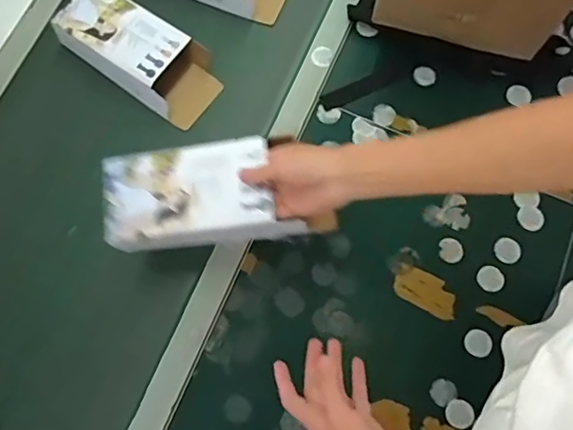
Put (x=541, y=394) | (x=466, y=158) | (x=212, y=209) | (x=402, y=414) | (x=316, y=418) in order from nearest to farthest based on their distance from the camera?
(x=541, y=394)
(x=466, y=158)
(x=316, y=418)
(x=212, y=209)
(x=402, y=414)

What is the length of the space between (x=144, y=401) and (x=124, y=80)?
1.462ft

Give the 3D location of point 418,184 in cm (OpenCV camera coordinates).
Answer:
(11.5, -2.7, 46.8)

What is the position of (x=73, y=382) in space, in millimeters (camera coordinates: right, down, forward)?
(-296, 233, 707)

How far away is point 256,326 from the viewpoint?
688 mm

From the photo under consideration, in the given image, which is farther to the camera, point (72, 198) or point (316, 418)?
point (72, 198)

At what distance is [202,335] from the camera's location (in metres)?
0.677

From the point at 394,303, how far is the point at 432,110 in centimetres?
28.6

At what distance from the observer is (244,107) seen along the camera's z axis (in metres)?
0.779

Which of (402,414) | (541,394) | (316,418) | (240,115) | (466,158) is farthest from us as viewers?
(240,115)

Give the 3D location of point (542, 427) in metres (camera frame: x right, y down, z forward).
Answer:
(0.169, 0.141, 0.365)

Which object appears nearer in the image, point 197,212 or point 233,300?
point 197,212

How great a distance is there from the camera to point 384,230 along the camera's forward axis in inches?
28.55

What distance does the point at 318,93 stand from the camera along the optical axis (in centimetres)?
76.1

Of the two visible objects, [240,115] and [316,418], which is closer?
[316,418]

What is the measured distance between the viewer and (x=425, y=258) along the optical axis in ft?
2.361

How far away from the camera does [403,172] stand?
1.535 feet

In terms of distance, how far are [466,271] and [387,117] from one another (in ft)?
0.787

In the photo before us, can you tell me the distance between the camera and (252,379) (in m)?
0.669

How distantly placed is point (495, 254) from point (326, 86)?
0.329m

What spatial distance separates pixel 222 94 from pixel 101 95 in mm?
181

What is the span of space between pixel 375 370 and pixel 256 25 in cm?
53.0

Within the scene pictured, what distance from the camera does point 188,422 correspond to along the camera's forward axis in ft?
2.115
